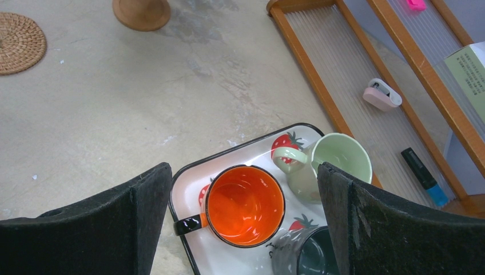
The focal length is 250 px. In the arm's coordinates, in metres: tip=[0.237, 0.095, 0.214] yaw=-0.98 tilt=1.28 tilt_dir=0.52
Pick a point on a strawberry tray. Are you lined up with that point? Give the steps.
Strawberry tray: at (216, 259)
Spot straight below the gripper: (208, 205)
Offset right in the picture ≈ 0.015 m
Offset up in the picture ≈ -0.065 m
Picture right, in the arm's axes = (cos(yaw), sin(yaw)) = (cos(-0.98), sin(-0.98)) = (0.557, -0.830)
Picture up, in the arm's axes = (-sin(yaw), cos(yaw)) = (0.830, 0.557)
Move = offset right · picture right + offset up · picture up = 0.015 · (0.557, -0.830) + (-0.065) · (0.830, 0.557) = (-0.046, -0.049) m
New position = tip + move = (0.237, 0.095) + (-0.046, -0.049) = (0.191, 0.046) m
Length of the move = √((-0.046)² + (-0.049)²) = 0.067 m
Lined up (within 0.02 m)? 0.067 ≥ 0.02, so no
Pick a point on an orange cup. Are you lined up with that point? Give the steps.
Orange cup: at (243, 200)
Spot straight below the gripper: (208, 205)
Offset right in the picture ≈ 0.047 m
Offset up in the picture ≈ 0.007 m
Picture right, in the arm's axes = (cos(yaw), sin(yaw)) = (cos(-0.98), sin(-0.98)) = (0.557, -0.830)
Picture up, in the arm's axes = (-sin(yaw), cos(yaw)) = (0.830, 0.557)
Move = offset right · picture right + offset up · picture up = 0.047 · (0.557, -0.830) + 0.007 · (0.830, 0.557) = (0.032, -0.035) m
New position = tip + move = (0.237, 0.095) + (0.032, -0.035) = (0.269, 0.060) m
Length of the move = √(0.032² + (-0.035)²) = 0.047 m
Lined up (within 0.02 m)? 0.047 ≥ 0.02, so no
